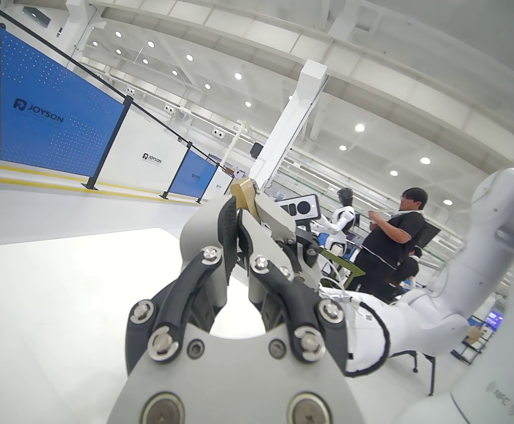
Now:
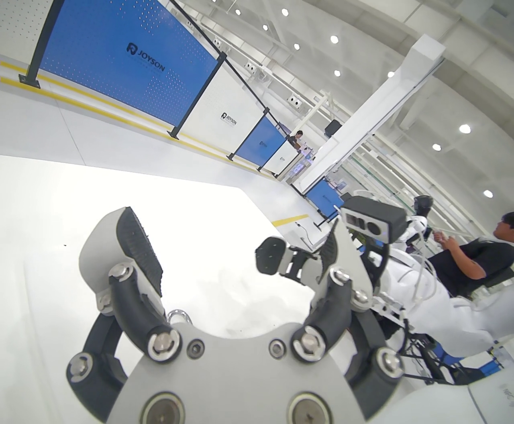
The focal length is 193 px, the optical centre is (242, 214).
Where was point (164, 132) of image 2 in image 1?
[79, 185]
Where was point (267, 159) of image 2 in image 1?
[204, 189]
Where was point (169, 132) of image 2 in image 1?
[85, 184]
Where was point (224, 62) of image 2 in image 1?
[131, 104]
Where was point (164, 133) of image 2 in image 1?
[78, 187]
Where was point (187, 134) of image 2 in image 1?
[108, 182]
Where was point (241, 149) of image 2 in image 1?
[174, 186]
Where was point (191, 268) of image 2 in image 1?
[56, 368]
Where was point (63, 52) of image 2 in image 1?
out of view
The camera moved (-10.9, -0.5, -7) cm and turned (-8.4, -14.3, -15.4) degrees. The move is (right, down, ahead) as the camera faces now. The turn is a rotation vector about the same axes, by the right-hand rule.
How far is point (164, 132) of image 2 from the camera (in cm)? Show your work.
Match in image 1: (79, 185)
Lens distortion: too large to triangulate
Depth by eye: about 233.6 cm
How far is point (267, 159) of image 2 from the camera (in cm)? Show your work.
Match in image 1: (204, 189)
Lens distortion: small
Corrected for the turn = (204, 189) rotated by (8.4, 14.3, 15.4) degrees = (264, 157)
Disparity in x = 264 - 267 = -3 px, too small to triangulate
Depth by eye: about 469.2 cm
